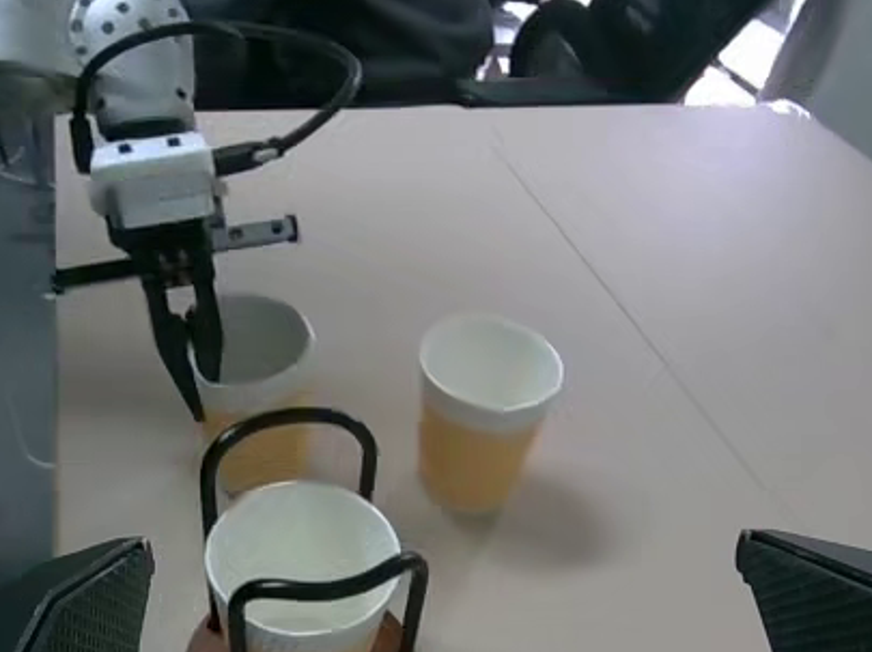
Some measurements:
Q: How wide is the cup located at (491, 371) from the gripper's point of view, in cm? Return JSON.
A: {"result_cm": 6.0}
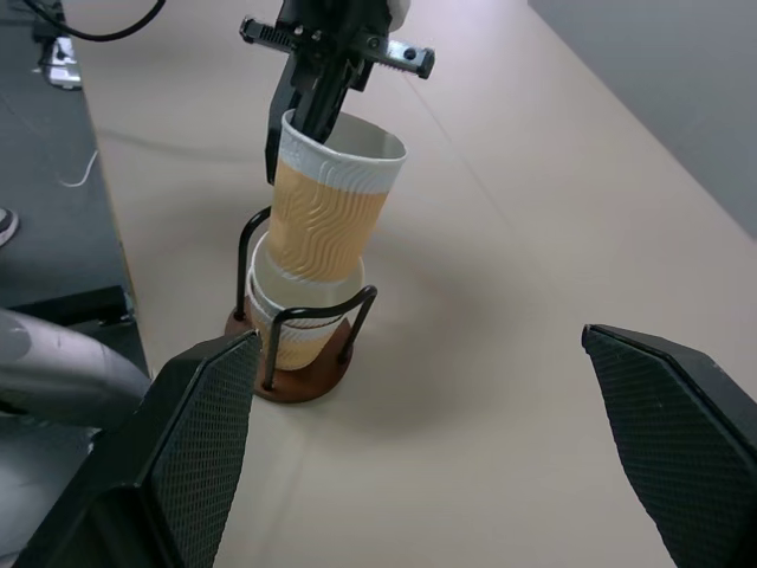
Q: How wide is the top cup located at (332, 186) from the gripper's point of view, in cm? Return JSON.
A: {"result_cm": 5.7}
